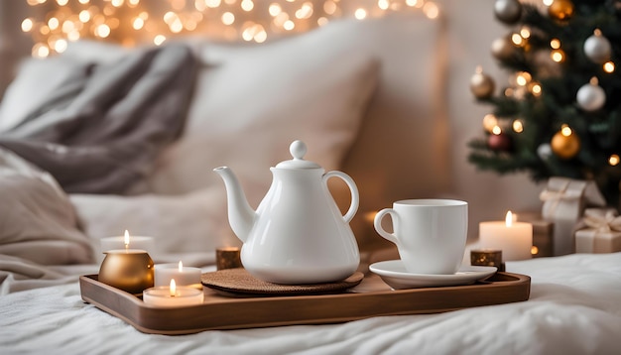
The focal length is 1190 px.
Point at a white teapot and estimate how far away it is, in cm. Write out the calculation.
Position in the image: (295, 224)
Opposite edges: (226, 167), (345, 278)
Size in the image = √((345 − 226)² + (278 − 167)²) = 163 px
Actual size ≈ 18.2 cm
Depth = focal length × actual size / size in the image = 1190 × 18.2 / 163 = 132.9 cm
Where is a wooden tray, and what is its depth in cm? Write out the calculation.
Position in the image: (302, 304)
Opposite edges: (87, 300), (528, 293)
Size in the image = √((528 − 87)² + (300 − 293)²) = 441 px
Actual size ≈ 47.1 cm
Depth = focal length × actual size / size in the image = 1190 × 47.1 / 441 = 127.1 cm
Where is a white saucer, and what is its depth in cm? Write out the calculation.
Position in the image: (427, 280)
Opposite edges: (369, 269), (495, 272)
Size in the image = √((495 − 369)² + (272 − 269)²) = 126 px
Actual size ≈ 14.1 cm
Depth = focal length × actual size / size in the image = 1190 × 14.1 / 126 = 133.2 cm
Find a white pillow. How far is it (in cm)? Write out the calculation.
Position in the image: (270, 110)
Opposite edges: (151, 179), (371, 55)
Size in the image = √((371 − 151)² + (179 − 55)²) = 253 px
Actual size ≈ 48.4 cm
Depth = focal length × actual size / size in the image = 1190 × 48.4 / 253 = 227.7 cm
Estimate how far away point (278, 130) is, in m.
2.238
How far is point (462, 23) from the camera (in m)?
2.474
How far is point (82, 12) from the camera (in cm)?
306.7
